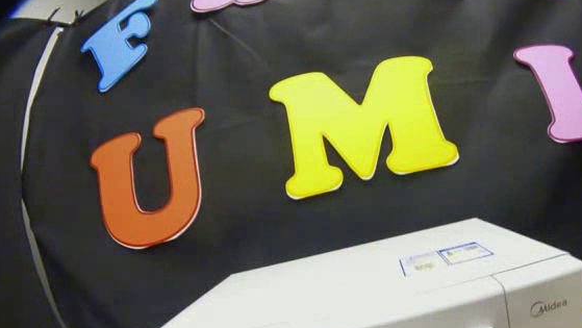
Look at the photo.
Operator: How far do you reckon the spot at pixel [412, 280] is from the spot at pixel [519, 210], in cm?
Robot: 46.3
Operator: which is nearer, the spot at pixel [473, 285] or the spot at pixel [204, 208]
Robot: spot at pixel [473, 285]
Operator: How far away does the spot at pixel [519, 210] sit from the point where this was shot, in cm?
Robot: 53.5
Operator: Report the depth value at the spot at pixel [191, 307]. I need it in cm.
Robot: 35.5
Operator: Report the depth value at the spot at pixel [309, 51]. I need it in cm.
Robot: 71.5
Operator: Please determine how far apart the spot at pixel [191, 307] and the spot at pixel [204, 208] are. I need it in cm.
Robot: 32.8
